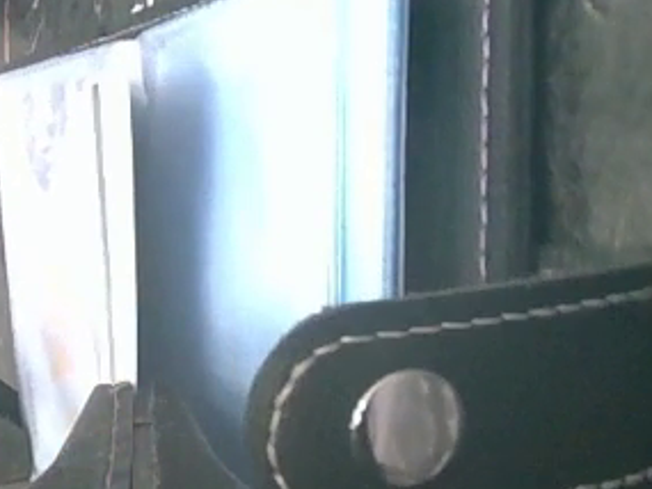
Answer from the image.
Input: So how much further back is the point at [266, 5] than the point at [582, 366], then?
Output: Around 46 millimetres deeper.
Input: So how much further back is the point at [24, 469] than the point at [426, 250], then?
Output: Around 91 millimetres deeper.
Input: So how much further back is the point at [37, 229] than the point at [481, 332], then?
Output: Around 111 millimetres deeper.
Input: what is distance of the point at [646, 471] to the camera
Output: 103 millimetres, roughly.
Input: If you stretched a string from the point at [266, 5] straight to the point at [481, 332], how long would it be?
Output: Roughly 70 millimetres.
